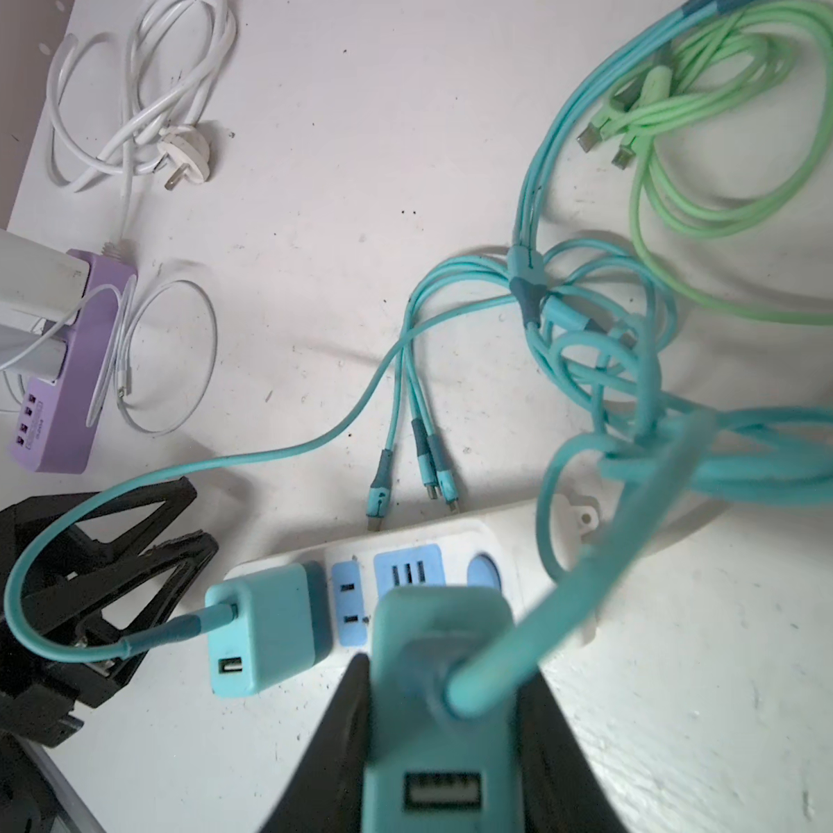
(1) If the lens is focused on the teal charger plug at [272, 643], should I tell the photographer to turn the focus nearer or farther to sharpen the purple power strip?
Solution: farther
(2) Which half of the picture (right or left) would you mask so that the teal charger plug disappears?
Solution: left
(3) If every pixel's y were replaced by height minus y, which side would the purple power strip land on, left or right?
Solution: left
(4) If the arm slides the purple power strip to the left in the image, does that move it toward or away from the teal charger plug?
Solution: away from
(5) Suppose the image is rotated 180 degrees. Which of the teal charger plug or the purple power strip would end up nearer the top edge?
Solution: the teal charger plug
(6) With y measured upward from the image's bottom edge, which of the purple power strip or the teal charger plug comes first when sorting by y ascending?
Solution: the teal charger plug
